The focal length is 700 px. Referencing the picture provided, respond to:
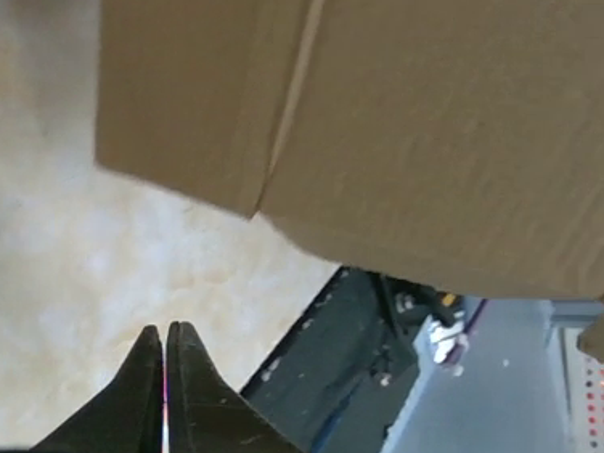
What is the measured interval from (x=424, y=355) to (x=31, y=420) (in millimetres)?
348

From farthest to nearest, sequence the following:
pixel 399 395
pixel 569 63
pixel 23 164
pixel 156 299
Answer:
pixel 399 395
pixel 156 299
pixel 23 164
pixel 569 63

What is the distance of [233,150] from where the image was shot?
0.174m

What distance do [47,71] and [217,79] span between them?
10.3 cm

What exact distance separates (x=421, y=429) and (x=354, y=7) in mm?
416

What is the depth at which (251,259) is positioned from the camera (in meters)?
0.344

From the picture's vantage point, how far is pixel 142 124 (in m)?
0.179

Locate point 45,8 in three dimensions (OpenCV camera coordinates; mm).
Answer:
(-91, -78, 237)

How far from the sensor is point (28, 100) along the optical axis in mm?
228

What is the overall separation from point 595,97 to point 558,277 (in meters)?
0.044

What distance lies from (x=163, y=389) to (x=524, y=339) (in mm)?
711

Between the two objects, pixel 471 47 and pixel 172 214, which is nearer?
pixel 471 47

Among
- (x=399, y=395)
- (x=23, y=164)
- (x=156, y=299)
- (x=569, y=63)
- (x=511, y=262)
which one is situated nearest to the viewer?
(x=569, y=63)

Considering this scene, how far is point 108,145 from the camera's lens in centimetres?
18.7

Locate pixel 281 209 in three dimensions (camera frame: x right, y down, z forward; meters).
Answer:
(-0.006, -0.004, 0.181)

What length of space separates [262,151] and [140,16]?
0.142 feet

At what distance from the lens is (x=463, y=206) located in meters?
0.165

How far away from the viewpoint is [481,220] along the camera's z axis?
166mm

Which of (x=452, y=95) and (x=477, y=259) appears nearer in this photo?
(x=452, y=95)

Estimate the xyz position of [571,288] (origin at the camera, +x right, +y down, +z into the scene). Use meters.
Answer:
(0.059, 0.014, 0.170)

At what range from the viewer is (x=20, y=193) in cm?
22.3

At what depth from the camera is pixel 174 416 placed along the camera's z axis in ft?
0.305

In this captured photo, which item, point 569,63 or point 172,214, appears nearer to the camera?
point 569,63
